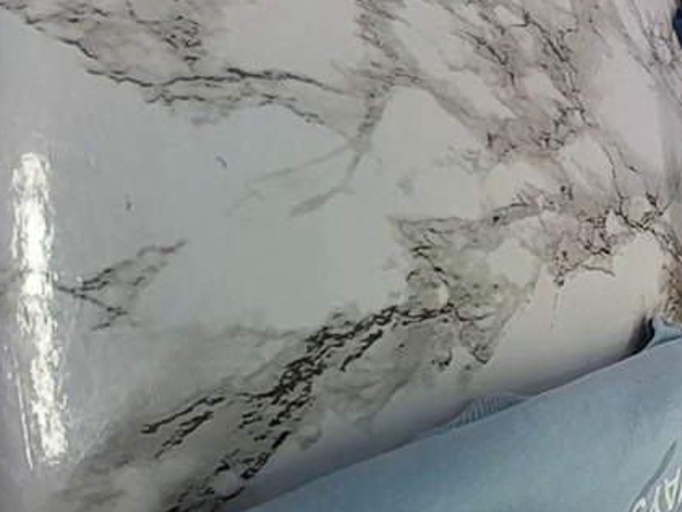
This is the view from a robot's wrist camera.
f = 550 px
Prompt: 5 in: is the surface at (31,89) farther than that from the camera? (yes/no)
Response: No

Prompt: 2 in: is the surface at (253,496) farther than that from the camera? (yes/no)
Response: Yes

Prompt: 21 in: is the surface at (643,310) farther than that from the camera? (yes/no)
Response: No

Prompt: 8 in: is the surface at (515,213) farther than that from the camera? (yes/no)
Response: No

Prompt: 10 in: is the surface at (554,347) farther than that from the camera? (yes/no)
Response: No

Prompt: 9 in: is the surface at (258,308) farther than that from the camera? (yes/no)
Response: No

